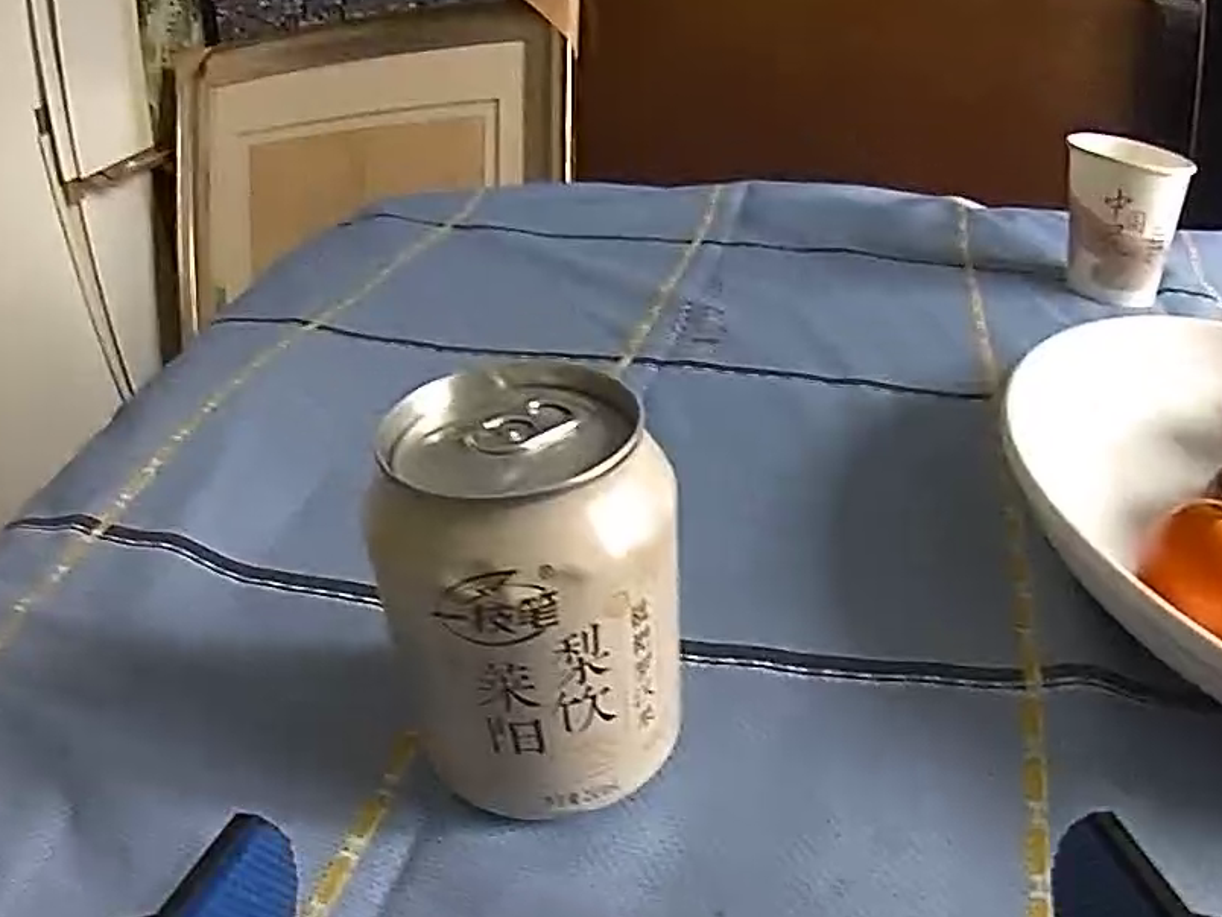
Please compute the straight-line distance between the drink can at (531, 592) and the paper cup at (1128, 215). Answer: 41.3 cm
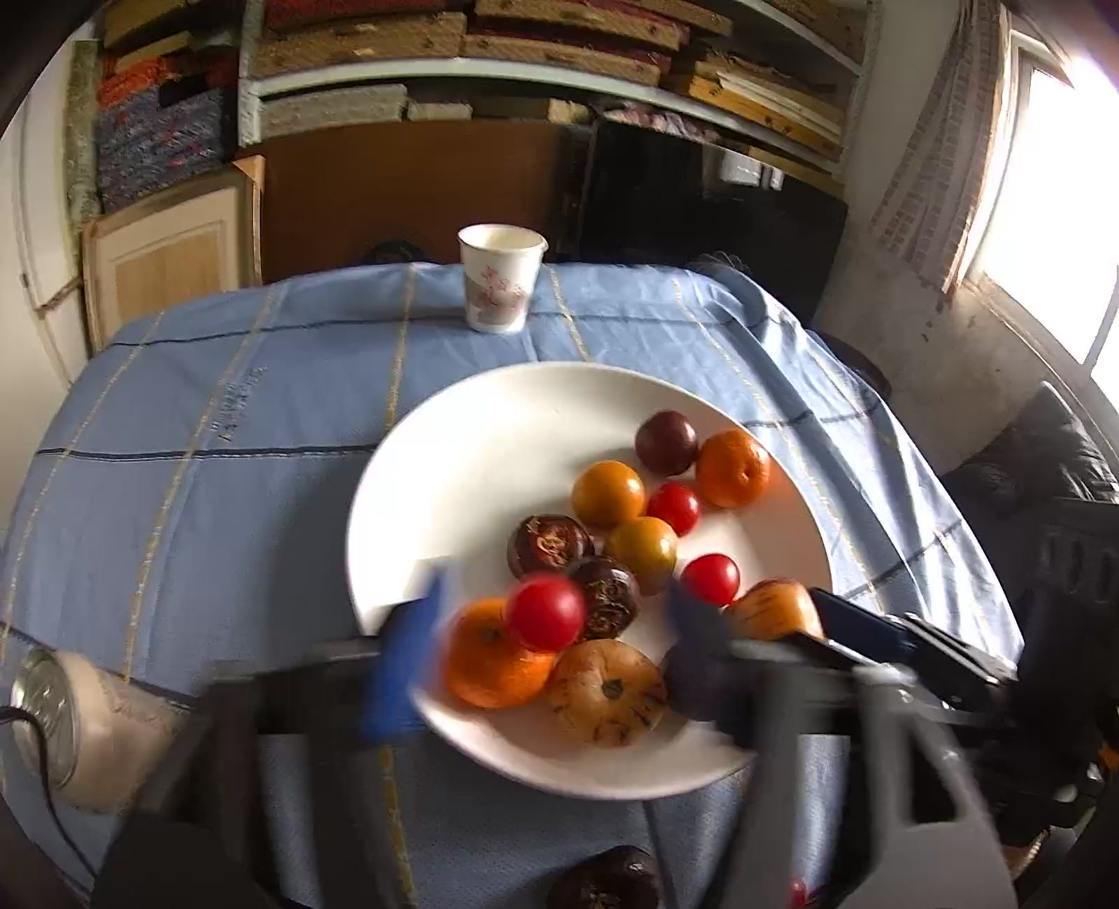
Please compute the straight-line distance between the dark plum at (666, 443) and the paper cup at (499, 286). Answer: 19.3 cm
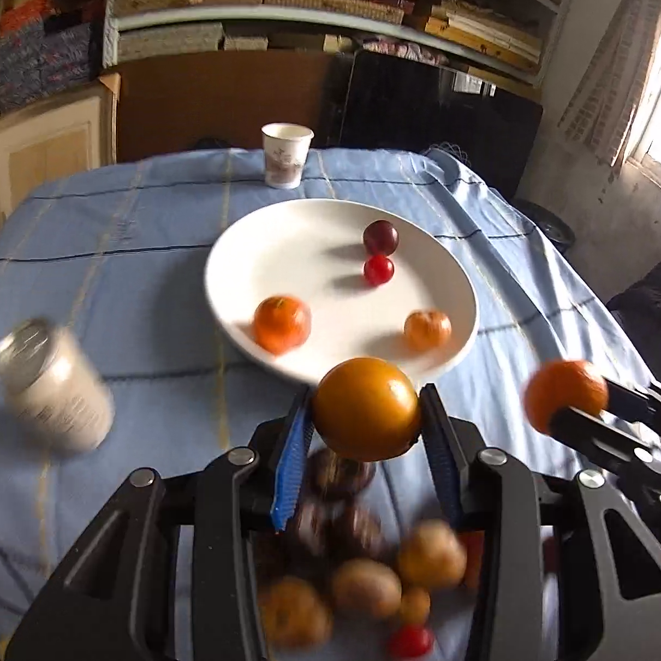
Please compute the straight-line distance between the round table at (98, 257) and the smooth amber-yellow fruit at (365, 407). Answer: 37.1 cm
